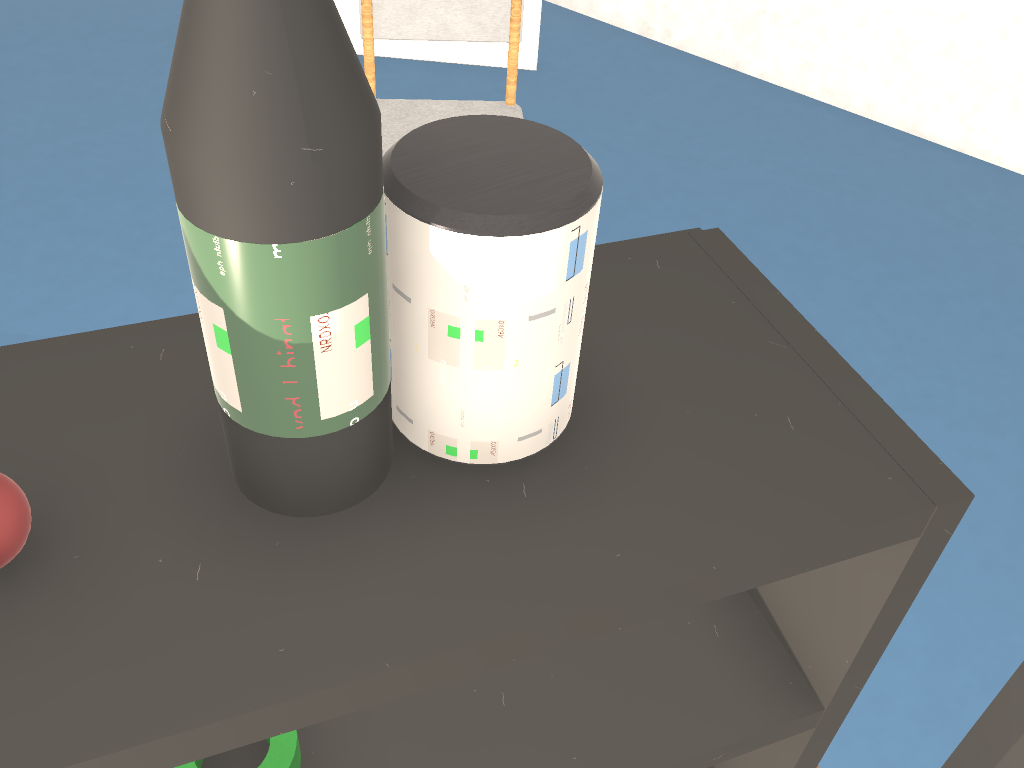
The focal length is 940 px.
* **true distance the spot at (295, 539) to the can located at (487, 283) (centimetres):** 11.3
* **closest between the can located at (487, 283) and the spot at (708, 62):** can located at (487, 283)
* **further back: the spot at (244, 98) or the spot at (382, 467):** spot at (382, 467)
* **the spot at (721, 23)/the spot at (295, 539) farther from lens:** spot at (721, 23)
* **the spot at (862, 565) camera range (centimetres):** 40.5
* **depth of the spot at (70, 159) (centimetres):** 312.6
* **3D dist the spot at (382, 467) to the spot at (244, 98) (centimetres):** 14.9
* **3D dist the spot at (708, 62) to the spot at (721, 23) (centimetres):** 16.7
